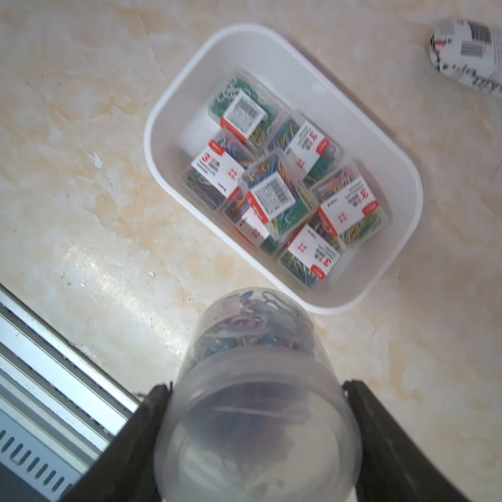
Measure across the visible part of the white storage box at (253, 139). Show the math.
True size ≈ 25.2 cm
Edge pixels: (178, 74), (392, 260)
Size in the image = √((392 − 178)² + (260 − 74)²) = 284 px
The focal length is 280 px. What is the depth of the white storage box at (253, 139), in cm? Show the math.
Depth = focal length × true size / size in the image = 280 × 25.2 / 284 = 24.8 cm
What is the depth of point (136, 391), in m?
0.309
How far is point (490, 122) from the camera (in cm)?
34.4
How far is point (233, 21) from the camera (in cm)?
31.6
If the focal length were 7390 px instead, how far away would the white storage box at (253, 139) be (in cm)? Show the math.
Depth = focal length × true size / size in the image = 7390 × 25.2 / 284 = 655.7 cm
